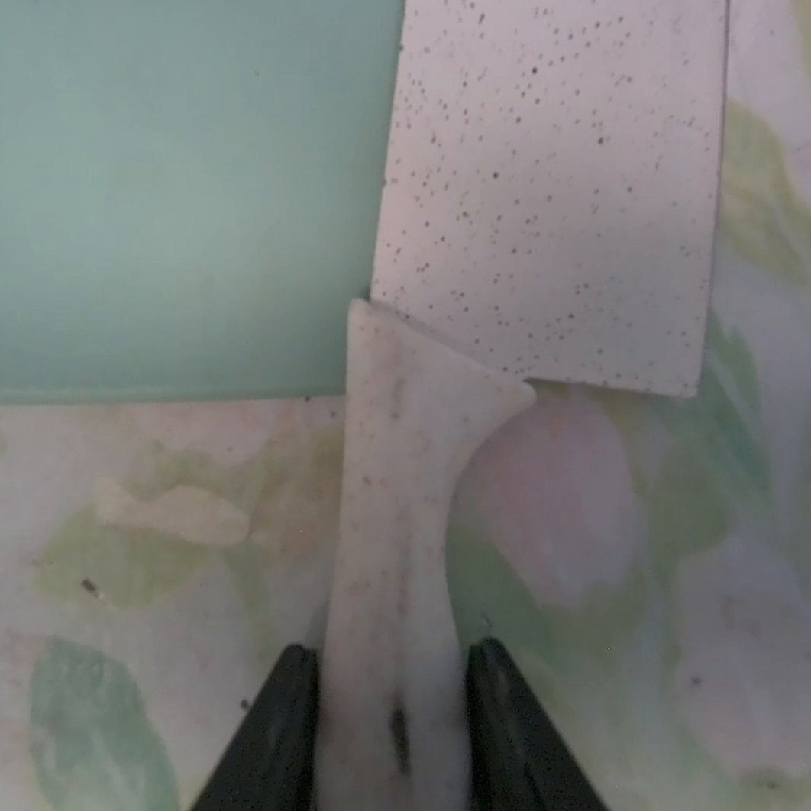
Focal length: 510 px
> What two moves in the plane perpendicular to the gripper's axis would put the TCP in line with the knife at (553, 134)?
0.037 m right, 0.079 m up
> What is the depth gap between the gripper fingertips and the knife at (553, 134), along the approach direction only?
0.051 m
